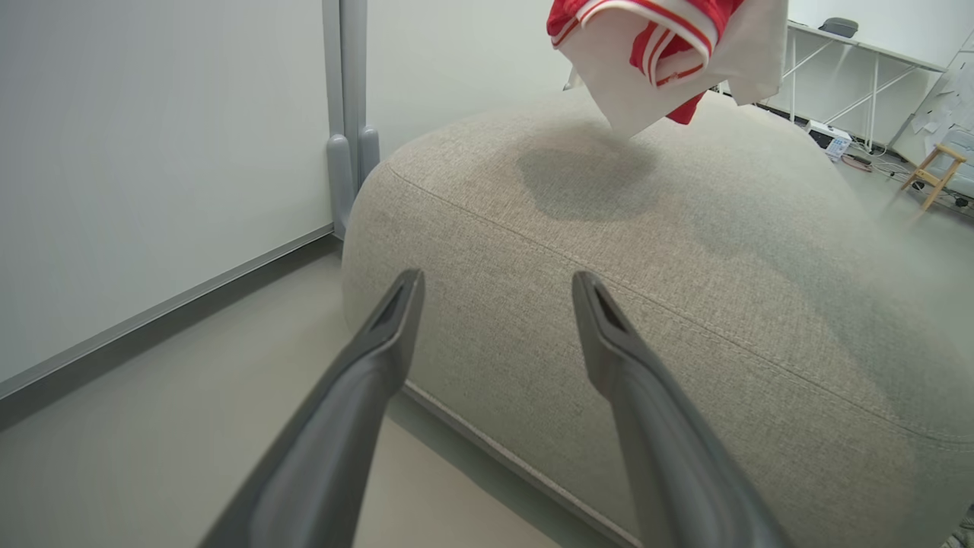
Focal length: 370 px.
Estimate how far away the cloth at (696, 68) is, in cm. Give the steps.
Physical span ≈ 13.9 cm
Endpoints: (575, 68), (782, 68)
Apparent span = 782 - 575 = 207 px
Distance from the camera = focal length × physical span / apparent span = 370 × 13.9 / 207 = 24.8 cm
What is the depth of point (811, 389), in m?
0.230
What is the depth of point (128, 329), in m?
0.438
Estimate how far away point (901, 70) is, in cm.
208.7
